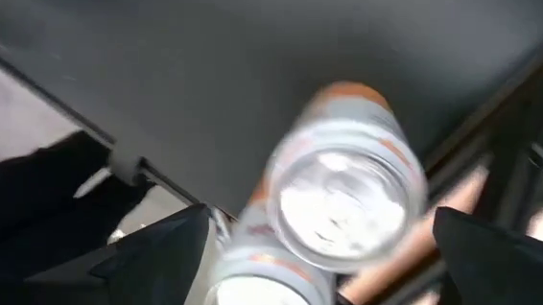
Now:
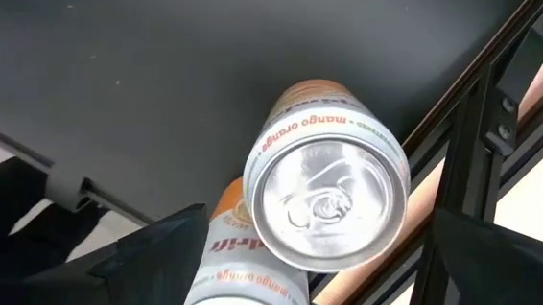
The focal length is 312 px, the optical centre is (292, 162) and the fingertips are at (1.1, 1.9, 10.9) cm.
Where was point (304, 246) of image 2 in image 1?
[318, 246]
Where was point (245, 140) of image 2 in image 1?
[284, 129]
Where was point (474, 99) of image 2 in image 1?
[525, 106]
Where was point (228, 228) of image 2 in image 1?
[262, 215]
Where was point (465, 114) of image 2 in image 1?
[514, 122]
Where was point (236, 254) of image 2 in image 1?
[268, 240]
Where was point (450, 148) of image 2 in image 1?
[492, 156]
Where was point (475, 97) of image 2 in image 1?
[526, 104]
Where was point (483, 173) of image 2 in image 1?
[523, 185]
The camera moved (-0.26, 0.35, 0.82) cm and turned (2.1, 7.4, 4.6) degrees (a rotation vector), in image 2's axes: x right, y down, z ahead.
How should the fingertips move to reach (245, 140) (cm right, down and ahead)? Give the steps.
Same point in image 1: (284, 129)
Lens distortion: small
Corrected for the turn = (284, 129) rotated by (-2.1, -7.4, -4.6) degrees = (241, 143)
Shift in x = 241 - 245 = -4 px, too small to triangulate
Estimated depth: about 23.1 cm
Right of the camera = (x - centre x) * depth / focal length = (245 - 292) * 23.1 / 312 = -3.5 cm
Down from the camera = (y - centre y) * depth / focal length = (140 - 162) * 23.1 / 312 = -1.6 cm
Offset = (right, down, depth) - fingertips = (-3.5, -1.6, 23.1) - (1.1, 1.9, 10.9) = (-4.6, -3.5, 12.2) cm
Between the fingers? no
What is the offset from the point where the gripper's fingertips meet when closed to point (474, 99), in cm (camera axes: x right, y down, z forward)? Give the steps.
Same point in image 1: (525, 106)
Lens distortion: small
Corrected for the turn = (525, 106) rotated by (-2.1, -7.4, -4.6) degrees = (462, 106)
Shift in x = 462 - 474 = -12 px
Pixels from centre = 462 - 292 = 170 px
Depth = (focal length * move right - pixels from centre * move ahead) / shift = (312 * (-0.26) - 170 * 0.82) / (-12) = (-81.12 - 139.4) / (-12) = -220.52 / (-12) = 18.4 cm
Right of the camera: about 10.9 cm
Down from the camera: about -3.8 cm
Offset = (right, down, depth) - fingertips = (10.9, -3.8, 18.4) - (1.1, 1.9, 10.9) = (9.8, -5.7, 7.5) cm
Between the fingers? no
